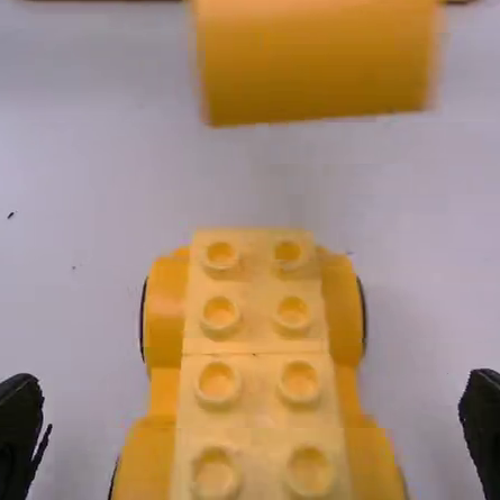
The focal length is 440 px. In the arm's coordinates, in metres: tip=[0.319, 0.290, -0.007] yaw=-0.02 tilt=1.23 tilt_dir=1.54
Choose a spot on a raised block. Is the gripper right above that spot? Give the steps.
Raised block: at (317, 39)
Where the gripper would land: (255, 397)
Error right in the image ≈ 0.007 m
Error up in the image ≈ 0.020 m
Image right, in the arm's axes = (cos(yaw), sin(yaw)) = (cos(-0.02), sin(-0.02)) = (1.000, -0.020)
Image up, in the arm's axes = (-sin(yaw), cos(yaw)) = (0.020, 1.000)
Move = error right · image right + error up · image up = 0.007 · (1.000, -0.020) + 0.020 · (0.020, 1.000) = (0.007, 0.020) m
New position = tip + move = (0.319, 0.290) + (0.007, 0.020) = (0.326, 0.310) m
Distance to move = √(0.007² + 0.020²) = 0.021 m
Lined up (within 0.02 m)? 0.021 ≥ 0.02, so no
